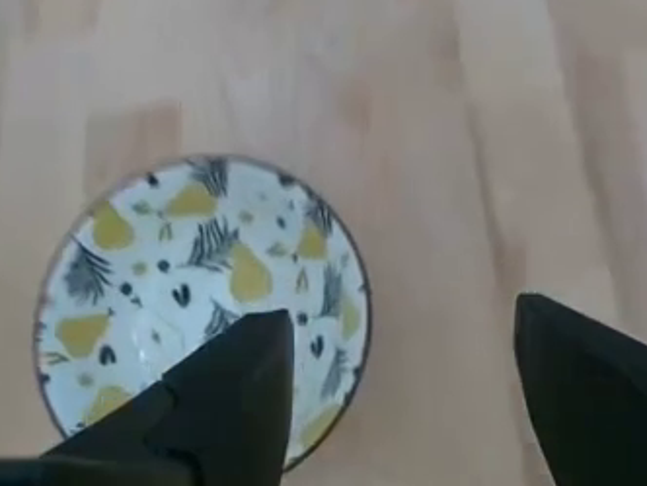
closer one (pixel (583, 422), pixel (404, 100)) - pixel (583, 422)
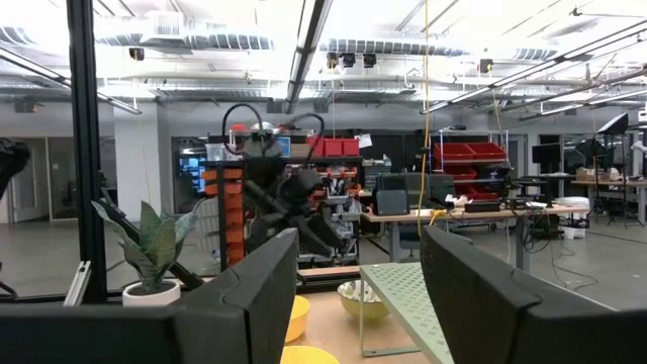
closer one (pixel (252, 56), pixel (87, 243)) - pixel (87, 243)
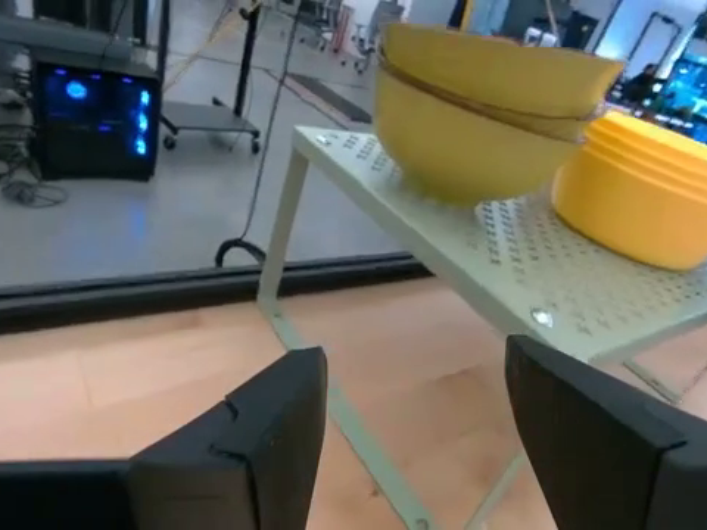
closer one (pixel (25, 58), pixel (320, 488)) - pixel (320, 488)
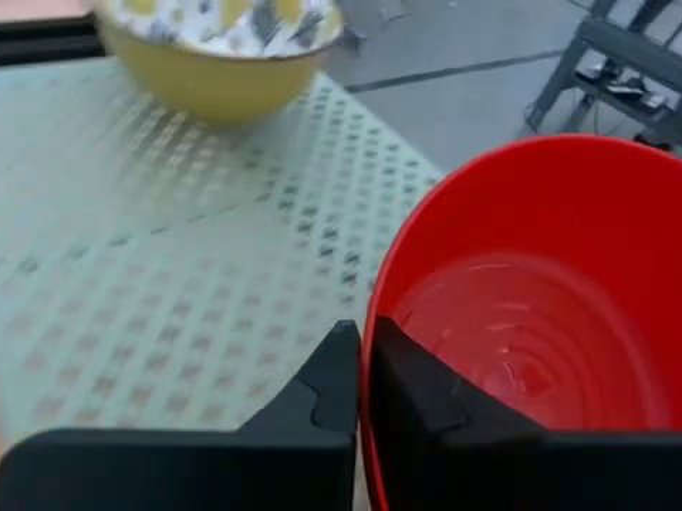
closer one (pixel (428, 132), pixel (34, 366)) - pixel (34, 366)
